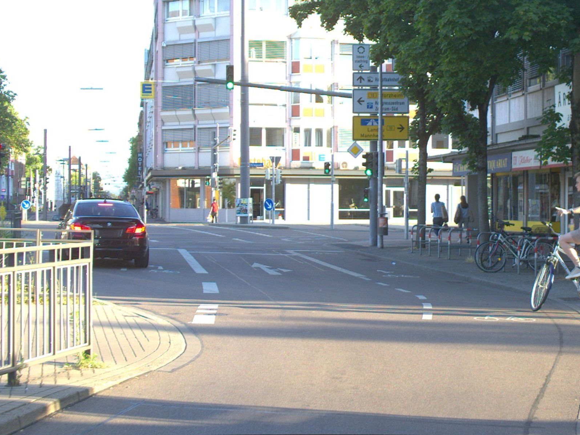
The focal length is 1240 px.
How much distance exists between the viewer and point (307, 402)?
355 inches

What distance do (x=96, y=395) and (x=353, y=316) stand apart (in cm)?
724

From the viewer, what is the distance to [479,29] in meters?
21.3

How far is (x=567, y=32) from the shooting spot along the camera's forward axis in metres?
21.2

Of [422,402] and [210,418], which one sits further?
[422,402]

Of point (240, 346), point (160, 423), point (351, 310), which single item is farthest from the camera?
point (351, 310)

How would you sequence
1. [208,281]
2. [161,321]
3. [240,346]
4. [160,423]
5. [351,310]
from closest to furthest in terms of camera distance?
[160,423], [240,346], [161,321], [351,310], [208,281]

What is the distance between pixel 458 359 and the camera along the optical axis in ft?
38.2

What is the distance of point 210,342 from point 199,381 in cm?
262

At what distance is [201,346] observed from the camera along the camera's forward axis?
1223 centimetres

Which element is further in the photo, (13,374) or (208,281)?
(208,281)

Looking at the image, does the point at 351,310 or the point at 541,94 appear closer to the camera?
the point at 351,310

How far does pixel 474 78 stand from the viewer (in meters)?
26.4

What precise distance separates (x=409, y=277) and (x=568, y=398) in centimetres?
1706

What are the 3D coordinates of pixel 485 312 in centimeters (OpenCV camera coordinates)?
(266, 128, 1681)

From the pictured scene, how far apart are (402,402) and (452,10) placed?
1441 centimetres

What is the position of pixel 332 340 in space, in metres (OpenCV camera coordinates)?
(0.45, 1.27, 12.90)

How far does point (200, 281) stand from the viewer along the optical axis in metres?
23.1

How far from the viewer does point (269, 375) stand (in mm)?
10259

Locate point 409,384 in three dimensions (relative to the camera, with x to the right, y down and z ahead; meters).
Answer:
(0.97, 1.34, 10.05)

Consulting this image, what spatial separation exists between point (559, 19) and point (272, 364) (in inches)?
470

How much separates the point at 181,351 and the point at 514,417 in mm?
4066

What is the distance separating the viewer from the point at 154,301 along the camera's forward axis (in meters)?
17.8
